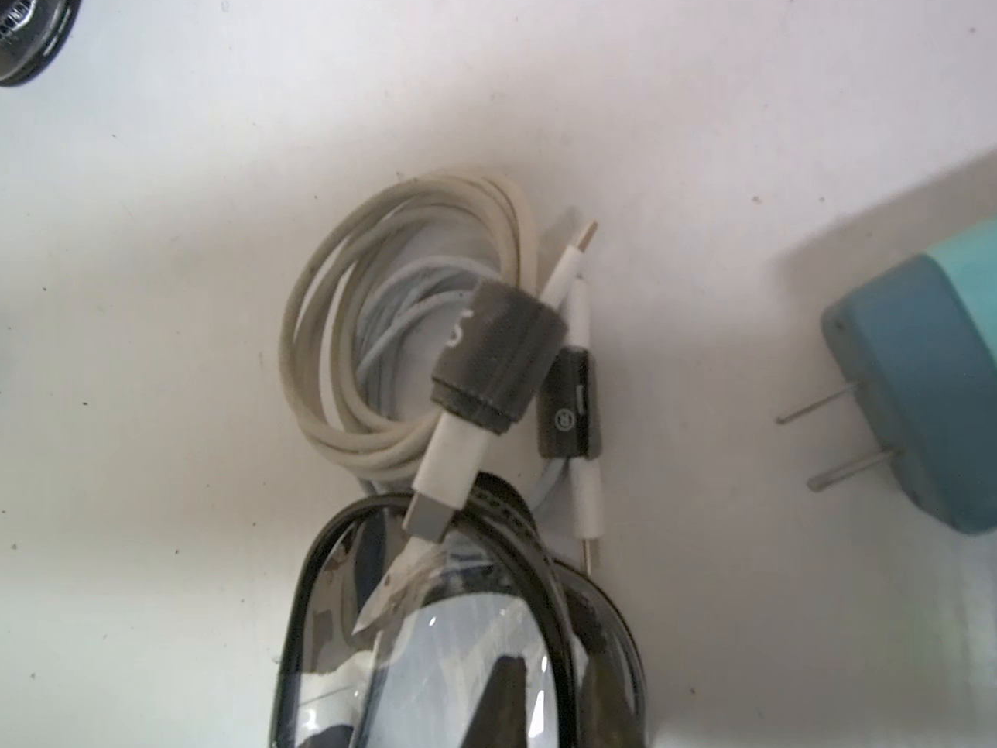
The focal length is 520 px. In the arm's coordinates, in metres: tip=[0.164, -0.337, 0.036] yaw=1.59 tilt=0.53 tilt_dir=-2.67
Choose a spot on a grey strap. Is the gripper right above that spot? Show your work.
Grey strap: pixel (500, 355)
Going straight down, the gripper lands at: (553, 683)
Offset right in the picture ≈ -0.008 m
Offset up in the picture ≈ 0.056 m
Picture right, in the arm's axes = (cos(yaw), sin(yaw)) = (cos(1.59), sin(1.59)) = (-0.019, 1.000)
Picture up, in the arm's axes = (-sin(yaw), cos(yaw)) = (-1.000, -0.019)
Move = offset right · picture right + offset up · picture up = -0.008 · (-0.019, 1.000) + 0.056 · (-1.000, -0.019) = (-0.056, -0.009) m
New position = tip + move = (0.164, -0.337) + (-0.056, -0.009) = (0.108, -0.346) m
Distance to move = √((-0.056)² + (-0.009)²) = 0.057 m
Lined up (within 0.02 m)? 0.057 ≥ 0.02, so no
